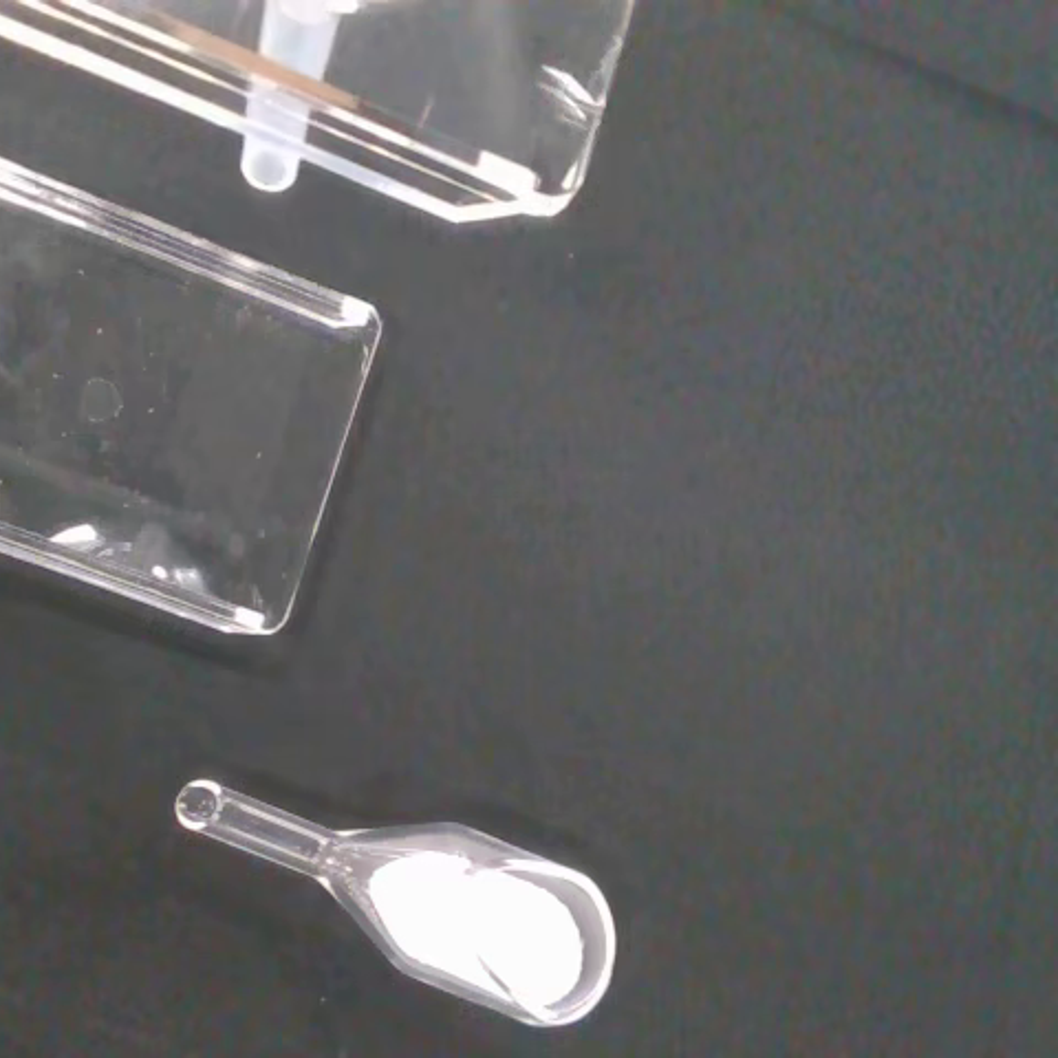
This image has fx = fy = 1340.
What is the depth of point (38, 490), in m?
0.328
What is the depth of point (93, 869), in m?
0.305
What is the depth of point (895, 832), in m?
0.356
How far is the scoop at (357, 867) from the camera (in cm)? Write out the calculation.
Real size ≈ 10.7 cm
Endpoints: (181, 793), (608, 972)
Size in the image = sqrt((608 - 181)^2 + (972 - 793)^2) = 463 px
Depth = focal length * real size / size in the image = 1340 * 10.7 / 463 = 31.0 cm
